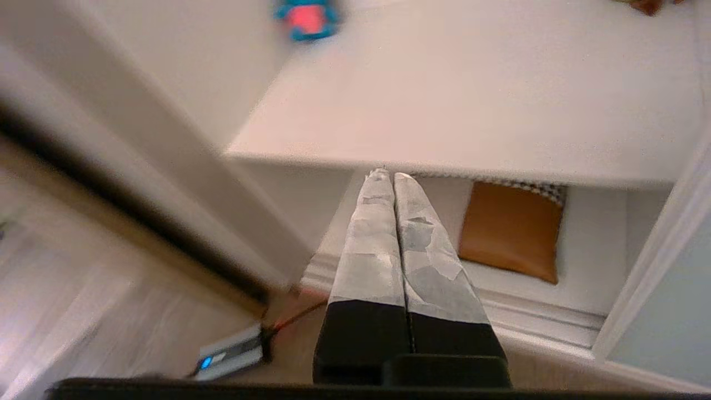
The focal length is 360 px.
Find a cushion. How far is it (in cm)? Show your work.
Pixel: (514, 210)
Edges: (463, 226), (557, 234)
Span in pixels = sqrt((557 - 463)^2 + (234 - 226)^2) = 94 px
Actual span: about 20.4 cm
Distance from the camera = focal length * actual span / span in pixels = 360 * 20.4 / 94 = 78.1 cm
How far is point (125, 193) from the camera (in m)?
0.723
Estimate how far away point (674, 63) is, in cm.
47.5
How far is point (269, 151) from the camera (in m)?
0.674
